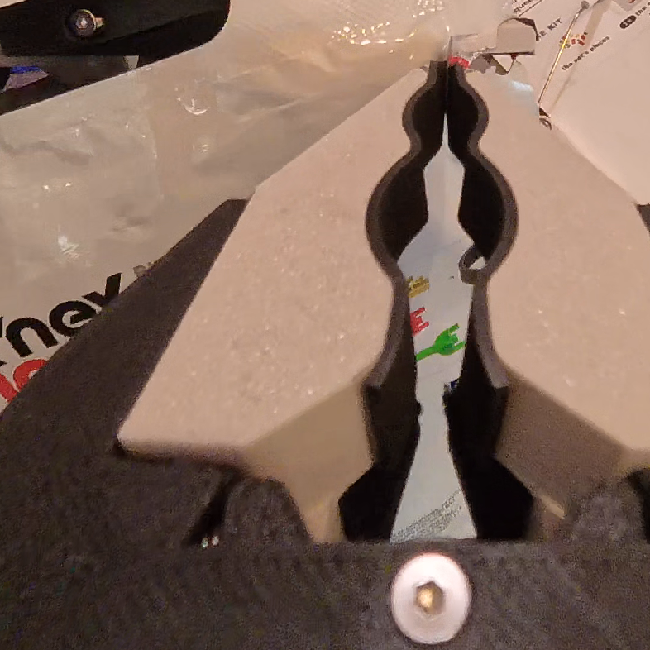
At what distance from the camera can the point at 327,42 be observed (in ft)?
0.428

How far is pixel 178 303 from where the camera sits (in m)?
0.085

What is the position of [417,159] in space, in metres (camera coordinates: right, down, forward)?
(0.014, -0.027, 0.101)

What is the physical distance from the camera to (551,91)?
30.4 cm

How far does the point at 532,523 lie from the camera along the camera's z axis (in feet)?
0.964

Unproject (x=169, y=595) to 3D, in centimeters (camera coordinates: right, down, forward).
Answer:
(-1.1, 1.8, 5.9)

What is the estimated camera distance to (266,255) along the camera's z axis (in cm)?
8.8

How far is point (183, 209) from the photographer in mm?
146

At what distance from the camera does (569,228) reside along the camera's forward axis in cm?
8.5

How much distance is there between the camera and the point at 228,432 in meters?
0.072

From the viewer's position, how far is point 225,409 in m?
0.074
